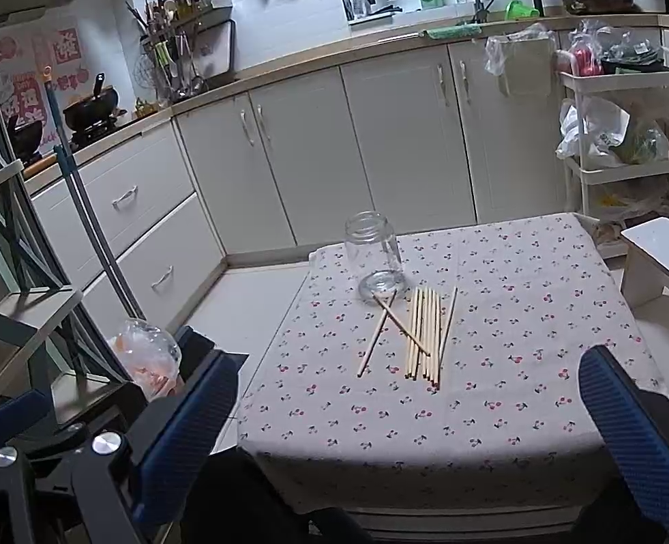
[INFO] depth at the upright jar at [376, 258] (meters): 0.69
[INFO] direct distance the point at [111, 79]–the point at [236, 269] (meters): 1.31
